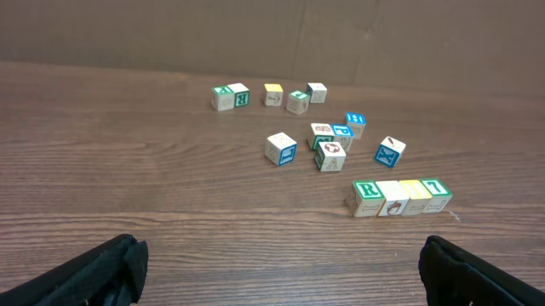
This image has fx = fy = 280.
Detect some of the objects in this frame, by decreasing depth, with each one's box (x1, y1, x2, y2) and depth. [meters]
- wooden alphabet block: [307, 82, 327, 103]; 0.524 m
- wooden alphabet block: [262, 84, 283, 106]; 0.495 m
- wooden alphabet block: [286, 90, 310, 115]; 0.485 m
- wooden alphabet block: [228, 83, 250, 108]; 0.475 m
- wooden alphabet block: [211, 86, 234, 111]; 0.461 m
- wooden alphabet block: [345, 112, 366, 139]; 0.438 m
- wooden alphabet block: [331, 124, 354, 152]; 0.406 m
- wooden alphabet block: [307, 123, 335, 150]; 0.400 m
- wooden alphabet block: [375, 136, 406, 167]; 0.398 m
- wooden alphabet block: [315, 142, 346, 172]; 0.362 m
- wooden alphabet block: [265, 133, 297, 167]; 0.359 m
- wooden alphabet block: [420, 178, 452, 213]; 0.325 m
- wooden alphabet block: [399, 180, 432, 216]; 0.319 m
- wooden alphabet block: [376, 181, 410, 217]; 0.312 m
- wooden alphabet block: [345, 181, 386, 217]; 0.305 m

